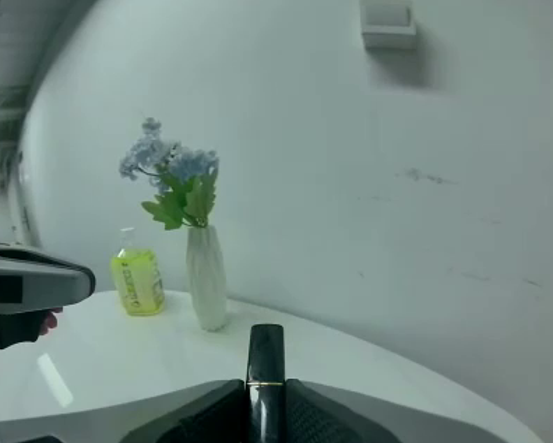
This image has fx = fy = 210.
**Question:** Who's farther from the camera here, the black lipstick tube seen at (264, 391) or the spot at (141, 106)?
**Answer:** spot at (141, 106)

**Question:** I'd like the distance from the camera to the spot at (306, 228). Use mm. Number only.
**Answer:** 425

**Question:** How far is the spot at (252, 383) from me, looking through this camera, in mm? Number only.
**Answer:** 93

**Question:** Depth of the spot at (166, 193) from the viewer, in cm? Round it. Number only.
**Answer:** 32

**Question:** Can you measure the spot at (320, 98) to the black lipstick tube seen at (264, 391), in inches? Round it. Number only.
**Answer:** 17

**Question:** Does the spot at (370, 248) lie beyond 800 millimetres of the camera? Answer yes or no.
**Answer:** no

